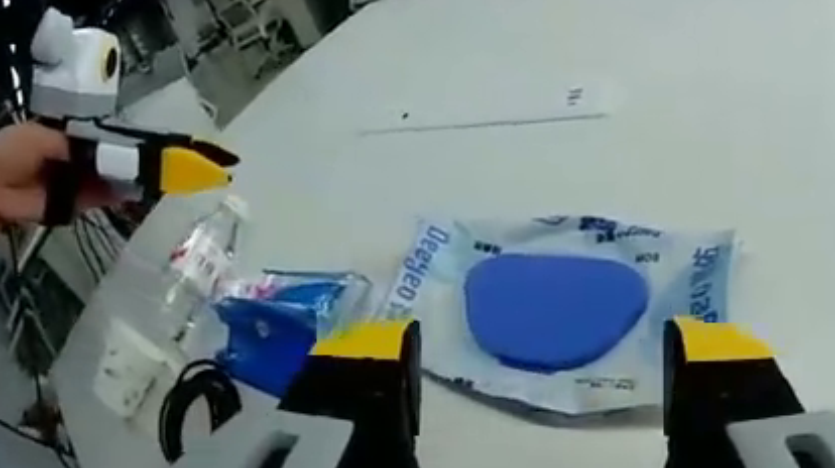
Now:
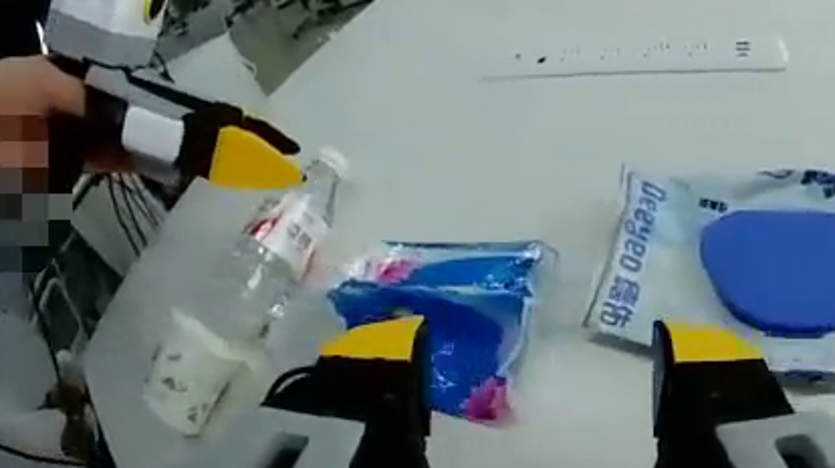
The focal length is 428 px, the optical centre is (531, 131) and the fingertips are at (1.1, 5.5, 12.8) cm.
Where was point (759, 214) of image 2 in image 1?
[525, 258]
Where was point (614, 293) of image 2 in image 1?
[390, 316]
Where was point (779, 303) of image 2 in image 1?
[520, 340]
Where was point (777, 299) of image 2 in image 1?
[520, 336]
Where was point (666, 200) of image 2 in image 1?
[448, 242]
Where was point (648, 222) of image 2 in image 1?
[426, 260]
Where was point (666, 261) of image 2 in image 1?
[438, 293]
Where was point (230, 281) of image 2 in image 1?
[156, 298]
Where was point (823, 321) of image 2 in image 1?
[557, 360]
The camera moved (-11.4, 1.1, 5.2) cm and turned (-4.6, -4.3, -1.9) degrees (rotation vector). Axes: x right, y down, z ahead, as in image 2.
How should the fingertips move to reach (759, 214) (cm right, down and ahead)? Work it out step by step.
Same point in image 1: (525, 258)
Lens distortion: too large to triangulate
Depth by eye: about 21.1 cm
Right of the camera: about 12.7 cm
Down from the camera: about 4.7 cm
Offset = (right, down, depth) - fingertips = (12.7, 4.7, 21.1) - (1.1, 5.5, 12.8) = (11.6, -0.8, 8.3) cm
Between the fingers? no
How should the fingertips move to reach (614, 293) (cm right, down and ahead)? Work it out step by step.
Same point in image 1: (390, 316)
Lens distortion: too large to triangulate
Depth by eye: about 20.1 cm
Right of the camera: about 4.2 cm
Down from the camera: about 8.2 cm
Offset = (right, down, depth) - fingertips = (4.2, 8.2, 20.1) - (1.1, 5.5, 12.8) = (3.1, 2.7, 7.3) cm
Between the fingers? no
